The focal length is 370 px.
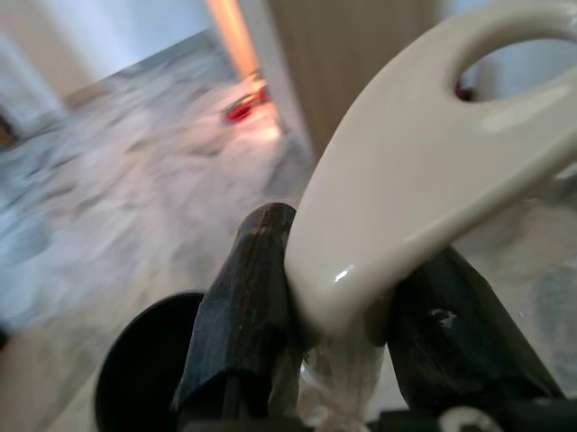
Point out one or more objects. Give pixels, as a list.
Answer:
- dustpan handle (433, 145)

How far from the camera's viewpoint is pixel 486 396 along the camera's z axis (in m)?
0.063

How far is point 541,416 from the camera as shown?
0.241ft

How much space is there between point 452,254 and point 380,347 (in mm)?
26

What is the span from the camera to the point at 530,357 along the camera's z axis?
67 millimetres

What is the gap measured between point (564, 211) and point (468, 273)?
1025mm

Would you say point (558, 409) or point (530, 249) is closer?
point (558, 409)

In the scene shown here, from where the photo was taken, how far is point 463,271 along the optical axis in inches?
2.61

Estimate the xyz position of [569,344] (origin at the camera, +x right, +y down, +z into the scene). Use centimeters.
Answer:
(57.2, 27.5, 73.7)

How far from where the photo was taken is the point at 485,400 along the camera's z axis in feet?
0.206

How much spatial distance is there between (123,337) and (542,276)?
0.896 m

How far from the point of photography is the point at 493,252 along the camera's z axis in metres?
0.860

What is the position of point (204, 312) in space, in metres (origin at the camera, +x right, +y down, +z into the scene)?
(-0.015, 0.017, 0.061)

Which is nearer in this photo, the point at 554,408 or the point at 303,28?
the point at 554,408

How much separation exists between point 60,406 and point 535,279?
3.877 feet

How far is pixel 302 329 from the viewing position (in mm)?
64

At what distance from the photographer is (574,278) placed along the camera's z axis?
78.9cm
